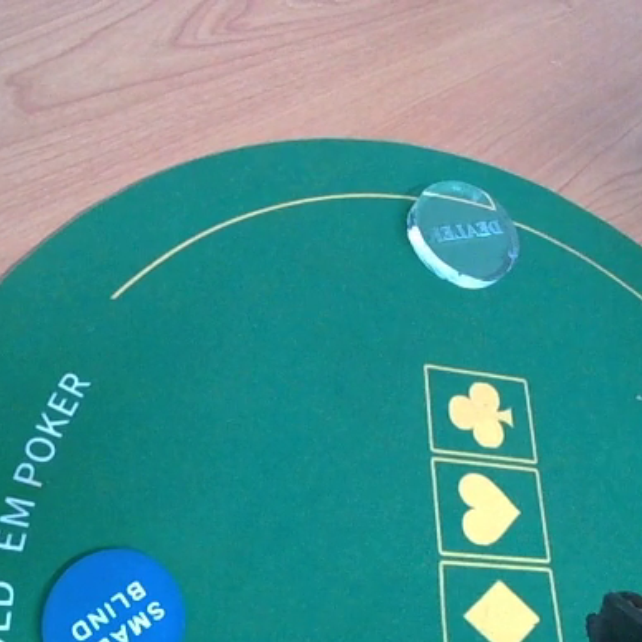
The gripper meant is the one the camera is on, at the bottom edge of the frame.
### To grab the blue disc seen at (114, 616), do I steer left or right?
left

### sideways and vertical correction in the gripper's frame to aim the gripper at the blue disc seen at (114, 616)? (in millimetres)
left: 57 millimetres; down: 90 millimetres

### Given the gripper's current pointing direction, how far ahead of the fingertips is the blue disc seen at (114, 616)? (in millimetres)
around 99 millimetres

